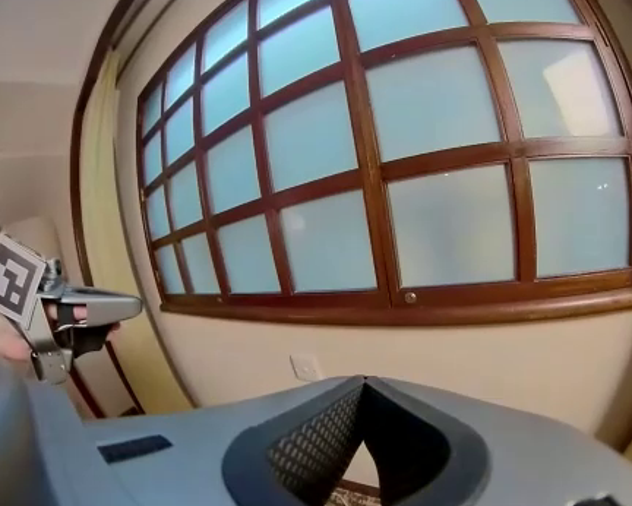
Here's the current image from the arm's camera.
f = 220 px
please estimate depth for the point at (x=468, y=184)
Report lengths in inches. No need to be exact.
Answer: 13 in
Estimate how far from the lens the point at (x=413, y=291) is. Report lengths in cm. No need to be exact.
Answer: 41 cm
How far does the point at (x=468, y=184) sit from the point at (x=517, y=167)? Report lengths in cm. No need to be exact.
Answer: 9 cm
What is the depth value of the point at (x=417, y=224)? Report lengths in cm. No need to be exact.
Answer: 39 cm
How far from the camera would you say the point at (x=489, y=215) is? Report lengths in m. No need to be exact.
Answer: 0.31 m
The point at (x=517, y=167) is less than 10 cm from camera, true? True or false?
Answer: false
